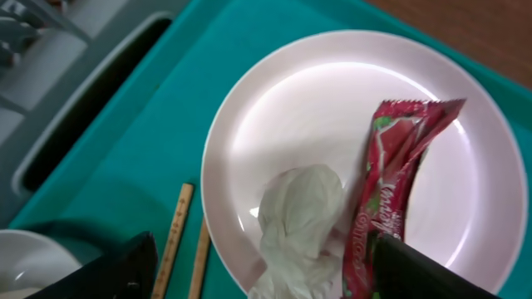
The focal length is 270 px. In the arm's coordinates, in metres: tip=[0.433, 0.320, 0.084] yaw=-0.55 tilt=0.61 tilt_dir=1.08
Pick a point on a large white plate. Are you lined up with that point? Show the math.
Large white plate: at (307, 108)
Going straight down, the gripper lands at: (267, 231)
Error right in the picture ≈ 0.026 m
Error up in the picture ≈ 0.075 m
Picture right, in the arm's axes = (cos(yaw), sin(yaw)) = (cos(-0.55), sin(-0.55)) = (0.853, -0.523)
Picture up, in the arm's axes = (-sin(yaw), cos(yaw)) = (0.523, 0.853)
Move = error right × picture right + error up × picture up = 0.026 × (0.853, -0.523) + 0.075 × (0.523, 0.853) = (0.061, 0.050) m
Target = tip + move = (0.433, 0.320) + (0.061, 0.050) = (0.494, 0.370) m
Distance to move = √(0.061² + 0.050²) = 0.079 m
Lined up (within 0.02 m)? 0.079 ≥ 0.02, so no
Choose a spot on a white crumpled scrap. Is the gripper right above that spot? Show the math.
White crumpled scrap: at (303, 211)
Going straight down, the gripper lands at: (267, 231)
Error right in the picture ≈ 0.019 m
Error up in the picture ≈ 0.011 m
Picture right, in the arm's axes = (cos(yaw), sin(yaw)) = (cos(-0.55), sin(-0.55)) = (0.853, -0.523)
Picture up, in the arm's axes = (-sin(yaw), cos(yaw)) = (0.523, 0.853)
Move = error right × picture right + error up × picture up = 0.019 × (0.853, -0.523) + 0.011 × (0.523, 0.853) = (0.022, -0.001) m
Target = tip + move = (0.433, 0.320) + (0.022, -0.001) = (0.455, 0.319) m
Distance to move = √(0.022² + (-0.001)²) = 0.022 m
Lined up (within 0.02 m)? 0.022 ≥ 0.02, so no
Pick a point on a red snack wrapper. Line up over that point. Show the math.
Red snack wrapper: at (391, 183)
Going straight down, the gripper lands at: (267, 231)
Error right in the picture ≈ 0.066 m
Error up in the picture ≈ 0.025 m
Picture right, in the arm's axes = (cos(yaw), sin(yaw)) = (cos(-0.55), sin(-0.55)) = (0.853, -0.523)
Picture up, in the arm's axes = (-sin(yaw), cos(yaw)) = (0.523, 0.853)
Move = error right × picture right + error up × picture up = 0.066 × (0.853, -0.523) + 0.025 × (0.523, 0.853) = (0.069, -0.013) m
Target = tip + move = (0.433, 0.320) + (0.069, -0.013) = (0.502, 0.307) m
Distance to move = √(0.069² + (-0.013)²) = 0.070 m
Lined up before moving (within 0.02 m)? 0.070 ≥ 0.02, so no
